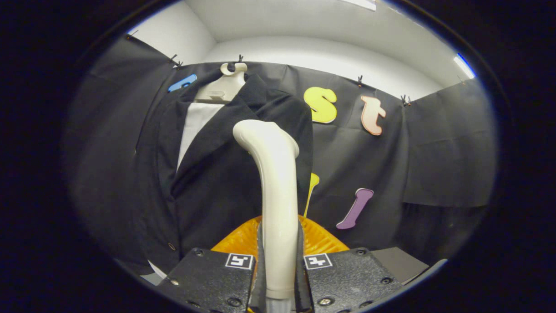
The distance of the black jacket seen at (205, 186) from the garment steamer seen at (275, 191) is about 5.9 in.
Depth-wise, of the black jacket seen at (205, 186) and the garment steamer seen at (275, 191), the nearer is the garment steamer.
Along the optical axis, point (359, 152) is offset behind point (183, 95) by 16.6 in.
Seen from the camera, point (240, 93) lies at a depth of 9.9 in.
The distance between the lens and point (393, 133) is 27.6 in.
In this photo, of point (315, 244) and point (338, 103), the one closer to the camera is point (315, 244).
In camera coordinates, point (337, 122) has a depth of 27.9 in.
